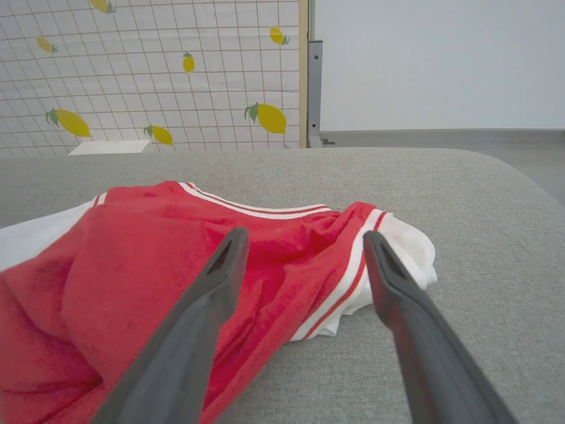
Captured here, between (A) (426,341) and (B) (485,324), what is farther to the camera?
(B) (485,324)

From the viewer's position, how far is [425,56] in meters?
0.881

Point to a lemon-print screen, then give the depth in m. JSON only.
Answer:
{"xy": [123, 71], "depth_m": 0.765}

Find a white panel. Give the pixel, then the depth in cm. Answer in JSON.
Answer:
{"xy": [477, 58], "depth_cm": 87.8}

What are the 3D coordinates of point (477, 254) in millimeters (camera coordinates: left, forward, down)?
(-156, 224, 34)

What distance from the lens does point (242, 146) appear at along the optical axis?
89.4cm

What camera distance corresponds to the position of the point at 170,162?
1.160 feet

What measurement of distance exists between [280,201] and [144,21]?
0.684 m

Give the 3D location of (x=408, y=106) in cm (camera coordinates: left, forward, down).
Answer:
(-44.2, 98.9, -36.7)

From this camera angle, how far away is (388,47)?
2.853 ft

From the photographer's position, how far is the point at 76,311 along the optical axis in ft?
0.412

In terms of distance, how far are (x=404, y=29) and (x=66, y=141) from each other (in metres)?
1.083

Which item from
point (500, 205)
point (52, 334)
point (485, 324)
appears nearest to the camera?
point (52, 334)

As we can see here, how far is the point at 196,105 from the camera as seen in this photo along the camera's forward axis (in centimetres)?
81.8

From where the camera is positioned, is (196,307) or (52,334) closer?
(196,307)

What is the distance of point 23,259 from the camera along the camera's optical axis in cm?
23.1

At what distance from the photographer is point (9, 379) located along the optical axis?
0.407 feet

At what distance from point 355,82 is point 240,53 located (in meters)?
0.410

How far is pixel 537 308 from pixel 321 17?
901 mm
